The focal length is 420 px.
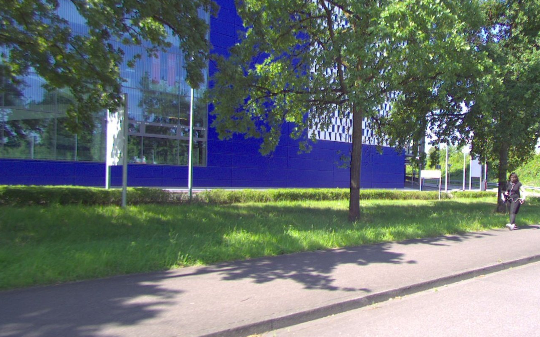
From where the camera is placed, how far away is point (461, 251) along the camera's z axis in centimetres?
778

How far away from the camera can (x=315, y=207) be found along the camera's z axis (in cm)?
1827

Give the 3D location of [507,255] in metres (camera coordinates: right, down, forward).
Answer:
(4.50, 1.59, 7.43)

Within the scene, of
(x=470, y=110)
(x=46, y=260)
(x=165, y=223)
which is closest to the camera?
(x=46, y=260)

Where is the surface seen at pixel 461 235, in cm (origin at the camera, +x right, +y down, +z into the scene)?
(475, 158, 983)

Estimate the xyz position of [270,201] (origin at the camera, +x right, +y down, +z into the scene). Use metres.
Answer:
(0.04, 1.48, 19.11)

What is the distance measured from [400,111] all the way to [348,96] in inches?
375

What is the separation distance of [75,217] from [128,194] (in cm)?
387

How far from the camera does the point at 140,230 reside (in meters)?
11.0

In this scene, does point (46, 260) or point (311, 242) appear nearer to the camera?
point (46, 260)

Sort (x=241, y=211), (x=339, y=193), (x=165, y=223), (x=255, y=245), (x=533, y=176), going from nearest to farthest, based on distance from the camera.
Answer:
(x=255, y=245) → (x=165, y=223) → (x=241, y=211) → (x=339, y=193) → (x=533, y=176)

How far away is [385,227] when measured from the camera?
37.2 ft

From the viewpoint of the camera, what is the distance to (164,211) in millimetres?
14759

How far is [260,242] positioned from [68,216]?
24.5 ft

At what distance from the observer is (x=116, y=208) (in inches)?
578

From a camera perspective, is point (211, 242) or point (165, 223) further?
point (165, 223)

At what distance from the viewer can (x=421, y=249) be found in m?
7.99

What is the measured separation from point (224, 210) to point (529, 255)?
977 cm

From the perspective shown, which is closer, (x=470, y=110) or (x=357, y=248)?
(x=357, y=248)

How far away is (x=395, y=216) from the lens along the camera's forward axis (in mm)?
15340

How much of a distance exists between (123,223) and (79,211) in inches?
95.3

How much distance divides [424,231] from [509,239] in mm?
2028

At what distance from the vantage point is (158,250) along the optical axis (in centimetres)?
698
